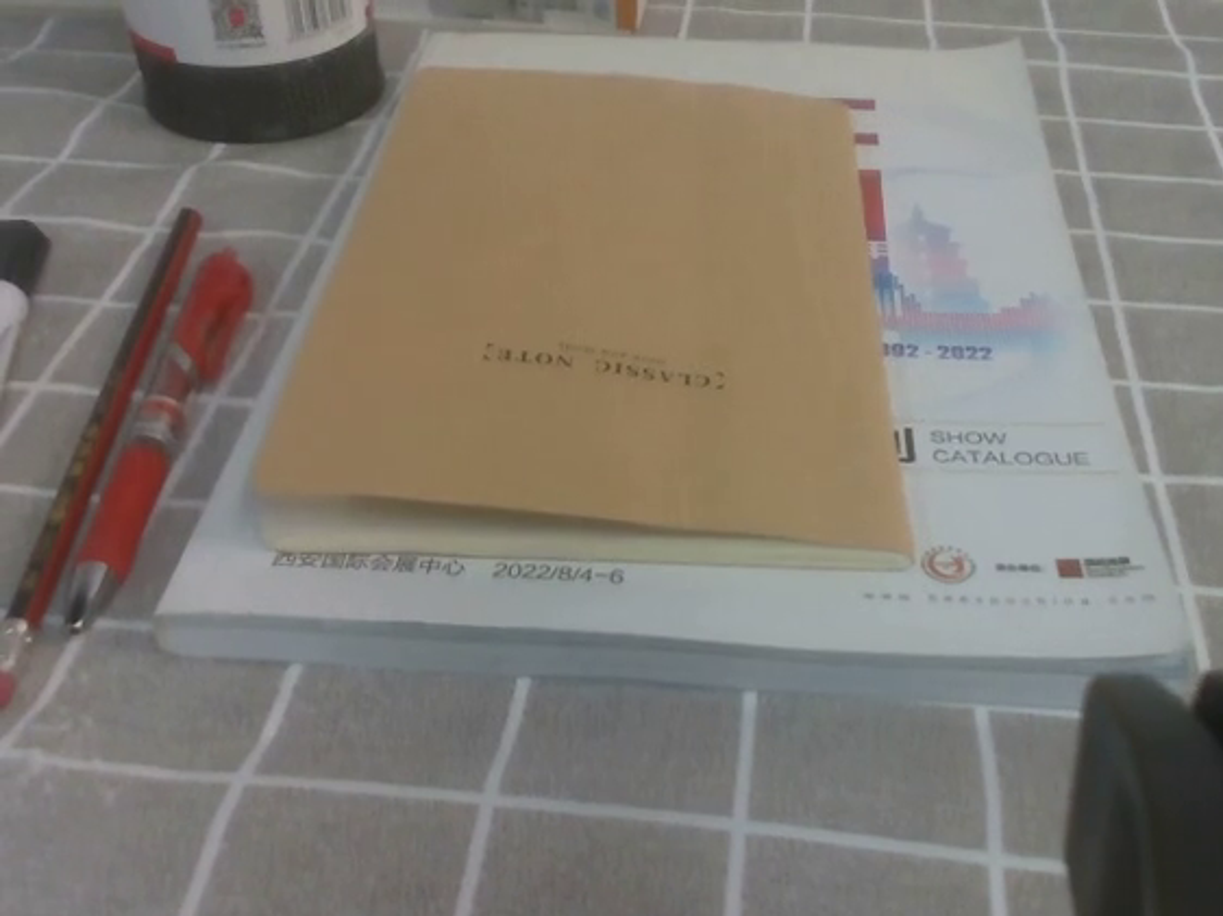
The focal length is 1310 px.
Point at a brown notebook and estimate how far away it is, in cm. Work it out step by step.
Pixel: (593, 336)
Edge pixels: (317, 308), (878, 326)
Apparent size = sqrt((878 - 317)^2 + (326 - 308)^2) = 561 px
Physical size: about 14.1 cm
Depth = focal length * physical size / apparent size = 1310 * 14.1 / 561 = 32.9 cm
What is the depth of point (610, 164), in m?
0.385
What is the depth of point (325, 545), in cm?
28.4
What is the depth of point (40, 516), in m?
0.312
